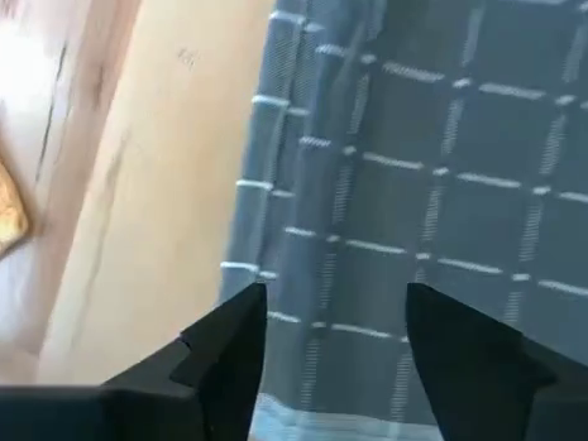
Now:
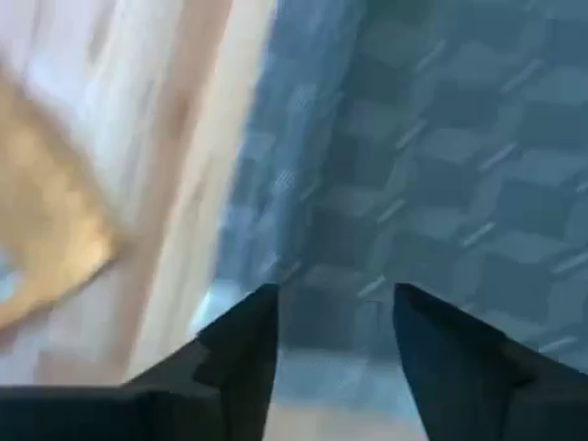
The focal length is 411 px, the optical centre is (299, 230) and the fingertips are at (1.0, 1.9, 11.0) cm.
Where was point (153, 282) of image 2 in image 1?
[68, 258]
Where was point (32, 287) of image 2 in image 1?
out of view
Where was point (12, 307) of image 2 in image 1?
out of view
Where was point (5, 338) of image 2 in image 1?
out of view
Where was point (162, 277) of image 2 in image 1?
[77, 253]
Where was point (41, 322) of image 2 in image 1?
out of view
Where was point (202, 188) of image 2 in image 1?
[121, 160]
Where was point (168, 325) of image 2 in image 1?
[85, 305]
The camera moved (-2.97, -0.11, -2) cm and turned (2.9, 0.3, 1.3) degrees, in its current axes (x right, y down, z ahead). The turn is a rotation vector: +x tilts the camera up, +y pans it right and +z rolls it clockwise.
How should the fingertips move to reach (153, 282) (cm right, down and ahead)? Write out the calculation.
Match in image 1: (68, 258)
Lens distortion: small
Without the rotation = (68, 258) rotated by (-2.9, -0.3, -1.3) degrees = (65, 284)
Parallax in x = 65 - 153 = -88 px
Pixels from centre = 65 - 299 = -234 px
Depth = (focal length * move right - pixels from centre * move ahead) / parallax = (411 * (-2.97) - (-234) * (-2)) / (-88) = (-1220.67 - 468) / (-88) = -1688.67 / (-88) = 19.2 cm
Right of the camera = (x - centre x) * depth / focal length = (153 - 299) * 19.2 / 411 = -6.8 cm
Down from the camera = (y - centre y) * depth / focal length = (282 - 230) * 19.2 / 411 = 2.4 cm
From the fingertips = (right, down, depth) - fingertips = (-6.8, 2.4, 19.2) - (1.0, 1.9, 11.0) = (-7.8, 0.5, 8.2) cm
If I closed now, would that point be between the fingertips? no
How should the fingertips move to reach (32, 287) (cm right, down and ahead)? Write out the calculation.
Match in image 1: out of view, so can't triangulate
Depth: about 19.3 cm
Right of the camera: about -12.7 cm
Down from the camera: about 2.7 cm
From the fingertips = (right, down, depth) - fingertips = (-12.7, 2.7, 19.3) - (1.0, 1.9, 11.0) = (-13.7, 0.8, 8.3) cm
If I closed now, would that point be between the fingertips? no
